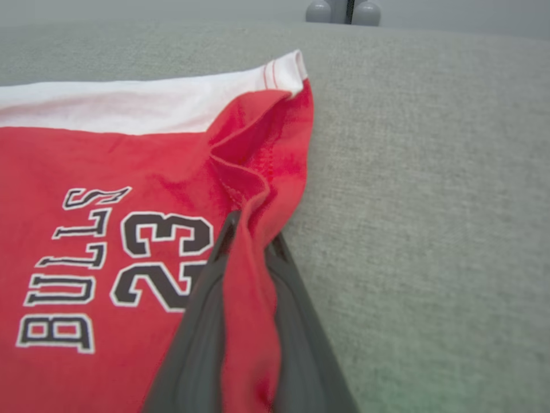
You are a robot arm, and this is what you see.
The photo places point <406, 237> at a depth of 9.7 cm.
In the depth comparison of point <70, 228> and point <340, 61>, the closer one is point <70, 228>.
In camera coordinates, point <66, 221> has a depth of 9.6 cm.
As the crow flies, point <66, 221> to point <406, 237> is 12.1 cm.
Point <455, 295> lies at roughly 8.7 cm from the camera.
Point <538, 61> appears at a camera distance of 15.1 cm.
